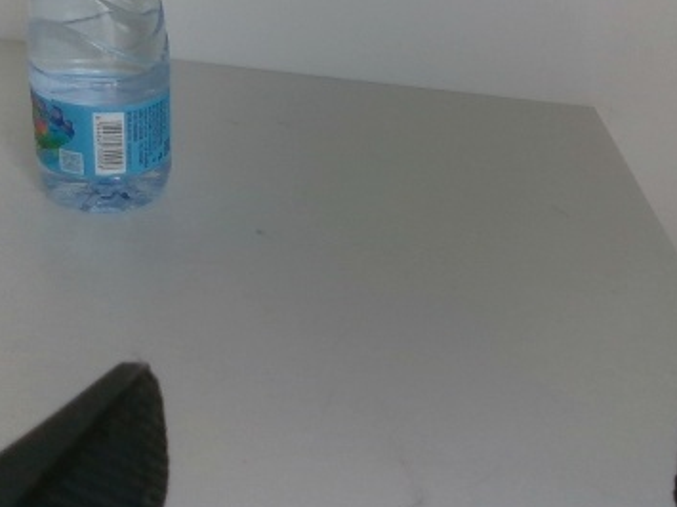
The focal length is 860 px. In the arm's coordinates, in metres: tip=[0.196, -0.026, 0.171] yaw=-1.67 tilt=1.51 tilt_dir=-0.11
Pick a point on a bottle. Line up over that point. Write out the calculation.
Bottle: pixel (98, 29)
Going straight down, the gripper lands: below the picture
Gap right in the picture: about -0.136 m
Gap up in the picture: about 0.301 m
Picture right, in the arm's axes = (cos(yaw), sin(yaw)) = (cos(-1.67), sin(-1.67)) = (-0.099, -0.995)
Picture up, in the arm's axes = (-sin(yaw), cos(yaw)) = (0.995, -0.099)
Move = gap right * picture right + gap up * picture up = -0.136 * (-0.099, -0.995) + 0.301 * (0.995, -0.099) = (0.313, 0.106) m
Target = tip + move = (0.196, -0.026) + (0.313, 0.106) = (0.509, 0.080) m
Length of the move = sqrt(0.313^2 + 0.106^2) = 0.330 m
Lined up before moving (within 0.02 m)? 0.330 >= 0.02, so no
